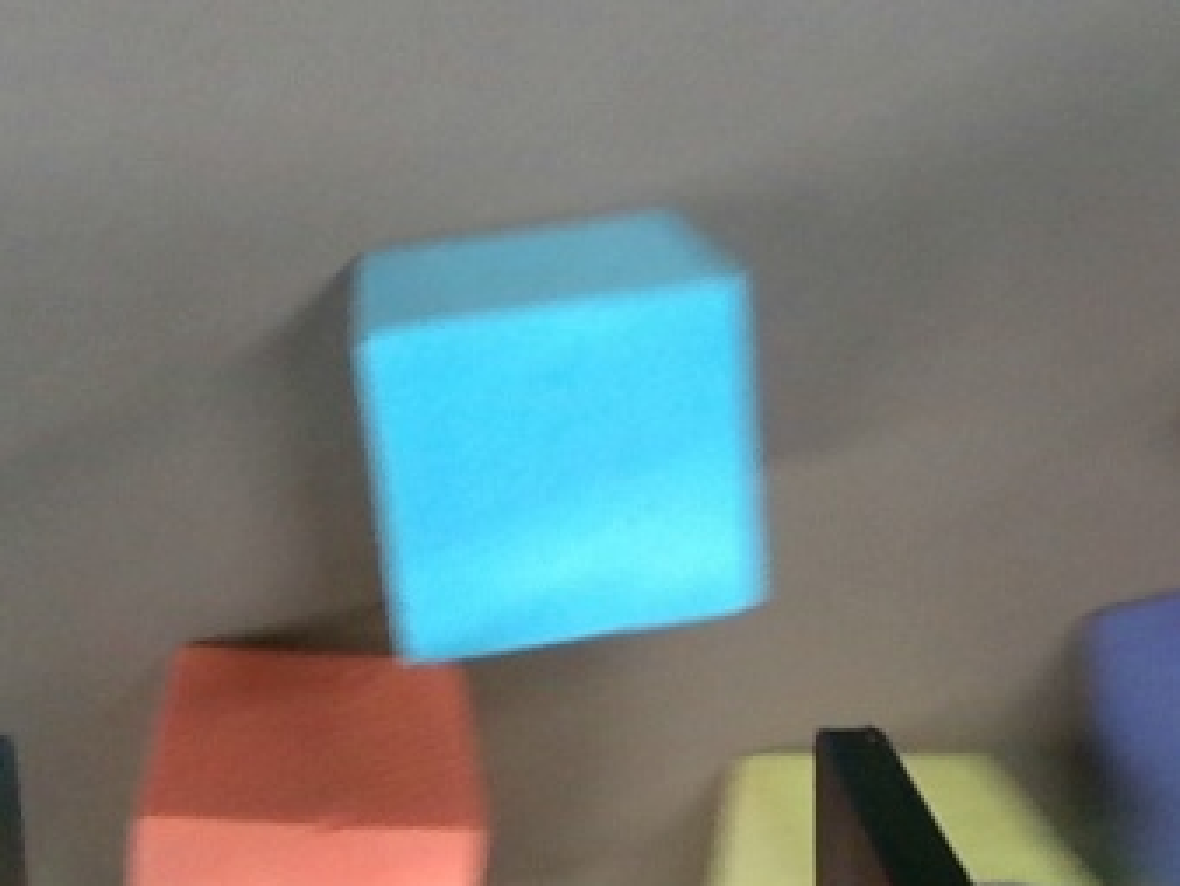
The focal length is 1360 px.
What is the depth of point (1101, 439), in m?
0.29
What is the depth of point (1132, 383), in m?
0.29
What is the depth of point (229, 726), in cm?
25.3
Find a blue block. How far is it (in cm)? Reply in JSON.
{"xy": [558, 383], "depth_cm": 21.2}
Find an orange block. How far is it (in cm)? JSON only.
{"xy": [309, 828], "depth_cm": 22.8}
